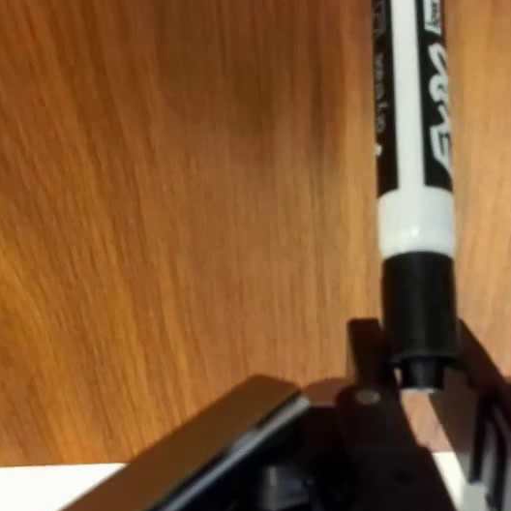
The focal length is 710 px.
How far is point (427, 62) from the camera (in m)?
0.160
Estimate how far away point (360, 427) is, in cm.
11.3
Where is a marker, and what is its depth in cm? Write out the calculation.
Pixel: (420, 237)
Edges: (377, 163), (450, 160)
Apparent size = √((450 − 377)² + (163 − 160)²) = 73 px
Actual size ≈ 1.6 cm
Depth = focal length × actual size / apparent size = 710 × 1.6 / 73 = 15.6 cm
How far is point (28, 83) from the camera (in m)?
0.220
